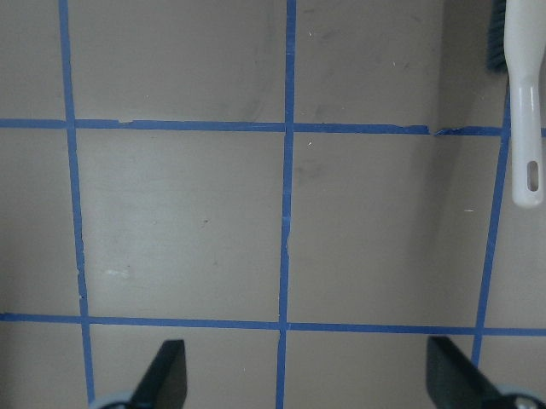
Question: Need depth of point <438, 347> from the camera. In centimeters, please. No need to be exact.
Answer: 14 centimeters, roughly.

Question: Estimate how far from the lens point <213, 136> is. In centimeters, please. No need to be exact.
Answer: Looks like 44 centimeters.

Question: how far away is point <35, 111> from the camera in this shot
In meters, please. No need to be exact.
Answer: Roughly 0.44 meters.

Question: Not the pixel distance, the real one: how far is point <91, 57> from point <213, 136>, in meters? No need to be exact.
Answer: It comes to 0.16 meters.

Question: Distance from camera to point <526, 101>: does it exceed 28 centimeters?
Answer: Yes

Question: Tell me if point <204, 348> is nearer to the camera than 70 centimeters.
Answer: Yes

